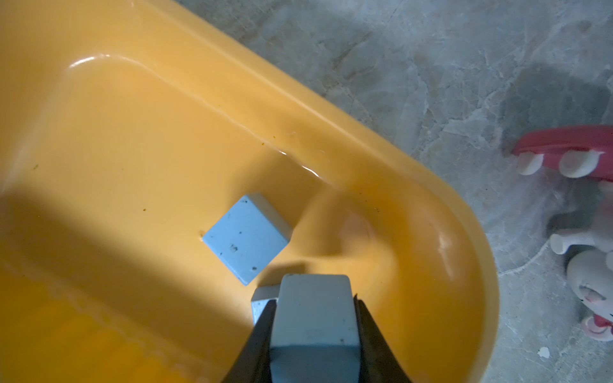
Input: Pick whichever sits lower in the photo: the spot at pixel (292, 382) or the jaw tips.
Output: the spot at pixel (292, 382)
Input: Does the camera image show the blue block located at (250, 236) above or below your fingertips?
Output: above
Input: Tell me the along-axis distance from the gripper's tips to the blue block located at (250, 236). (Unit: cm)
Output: approximately 1.7 centimetres
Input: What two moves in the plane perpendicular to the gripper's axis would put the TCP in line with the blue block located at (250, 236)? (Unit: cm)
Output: left by 2.9 centimetres; up by 2.6 centimetres
